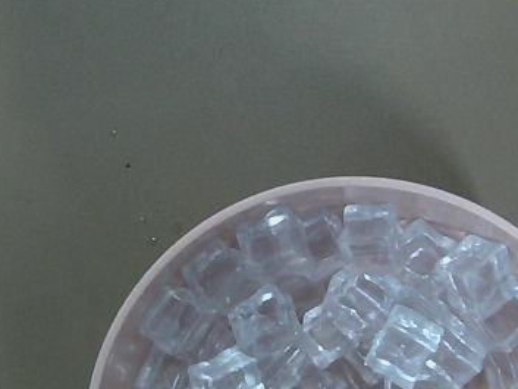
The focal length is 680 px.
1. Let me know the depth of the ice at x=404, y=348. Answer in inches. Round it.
11 inches.
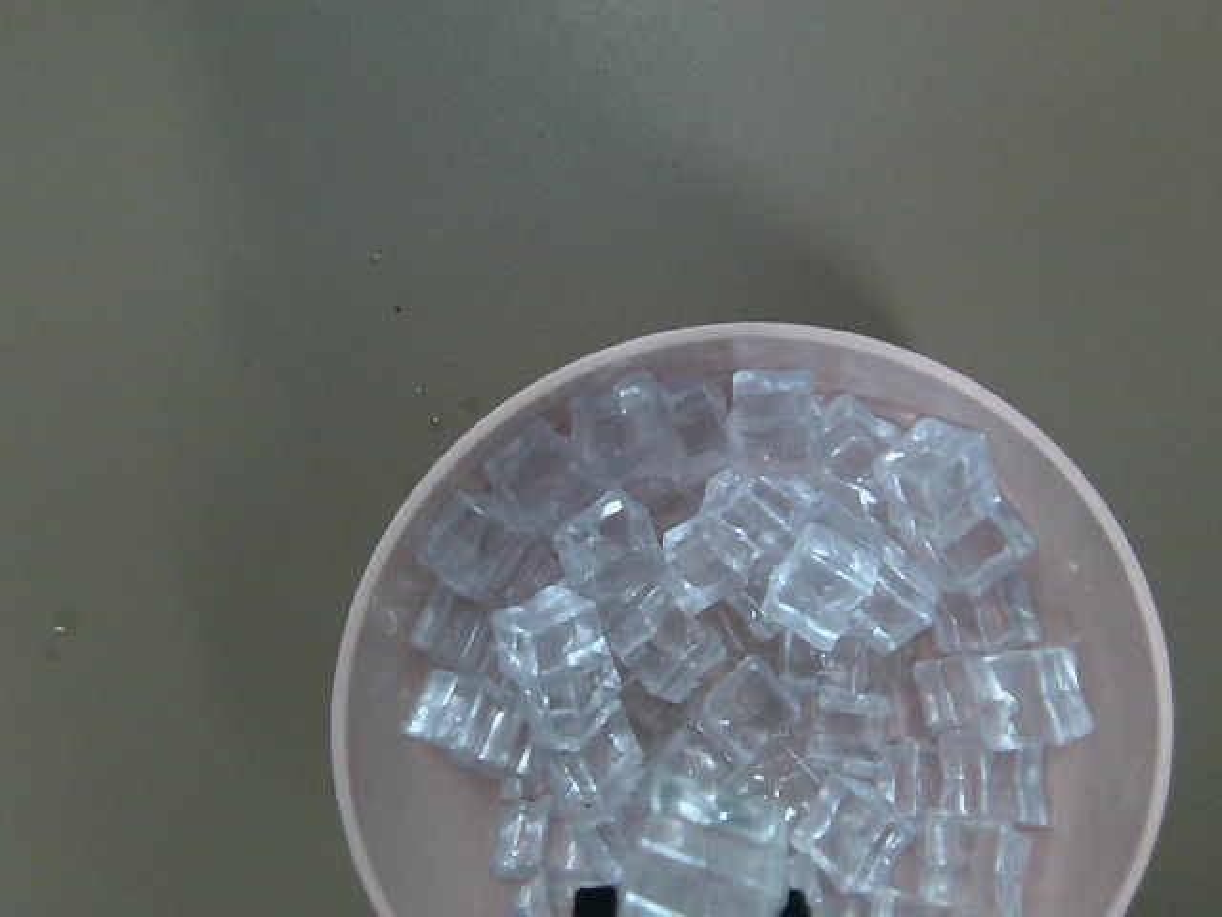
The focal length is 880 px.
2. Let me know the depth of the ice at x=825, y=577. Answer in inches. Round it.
9 inches.
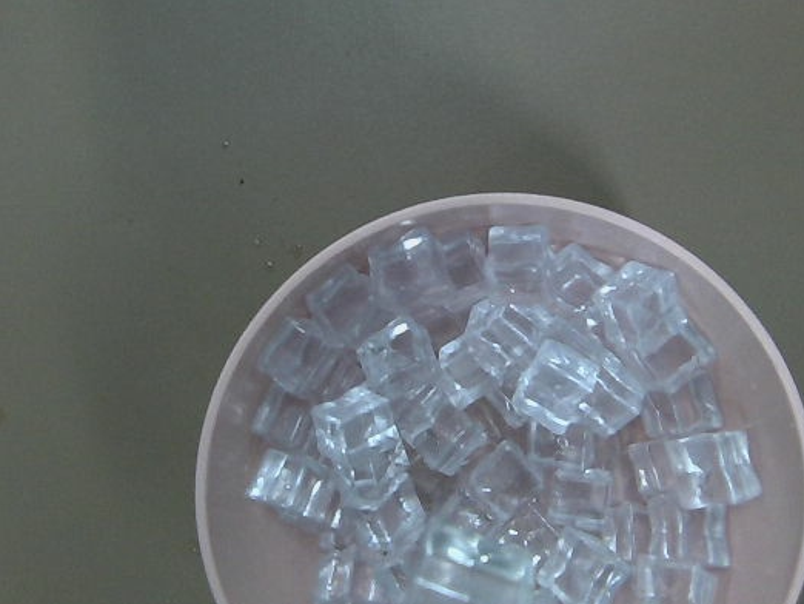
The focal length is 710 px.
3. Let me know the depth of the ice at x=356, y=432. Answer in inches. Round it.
11 inches.
